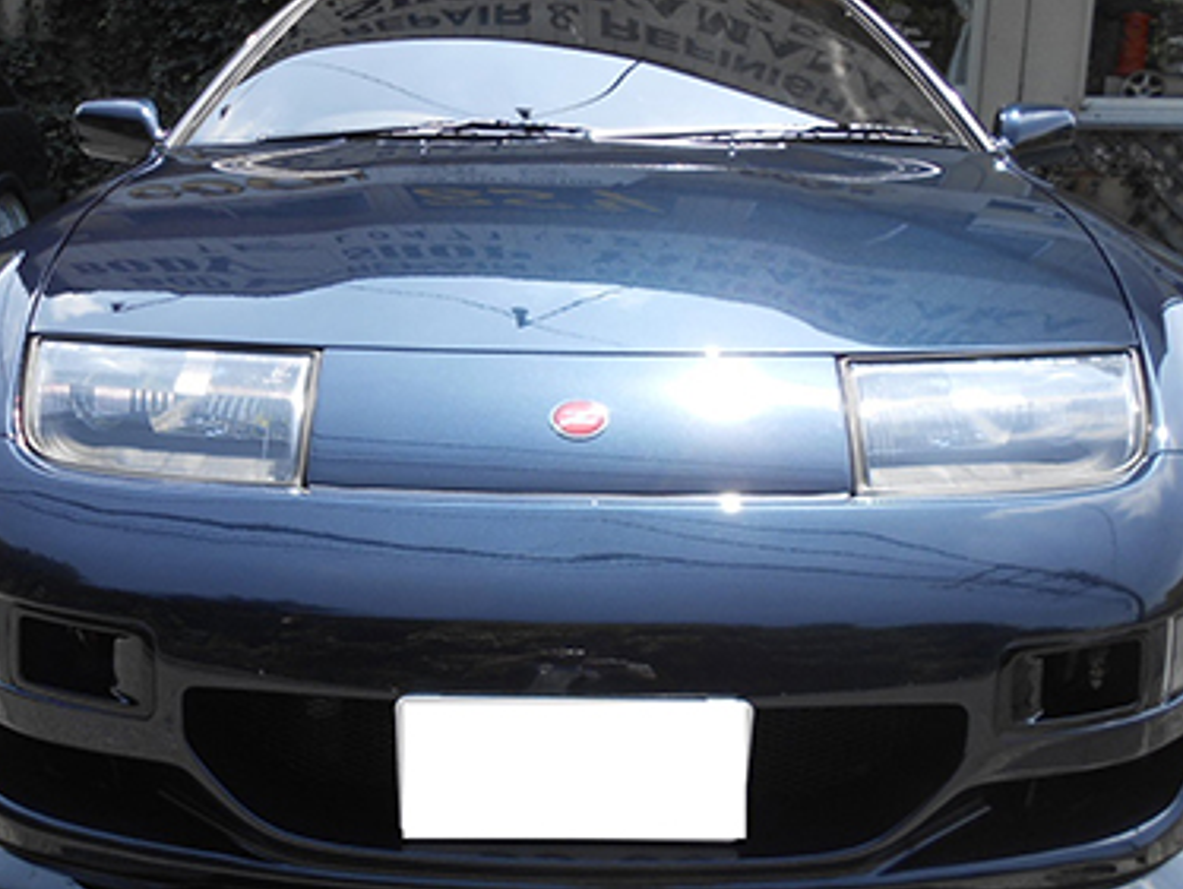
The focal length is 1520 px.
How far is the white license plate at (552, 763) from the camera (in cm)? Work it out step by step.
Endpoints: (397, 770), (750, 772)
Physical span ≈ 33.2 cm
Apparent span = sqrt((750 - 397)^2 + (772 - 770)^2) = 353 px
Depth = focal length * physical span / apparent span = 1520 * 33.2 / 353 = 143.0 cm
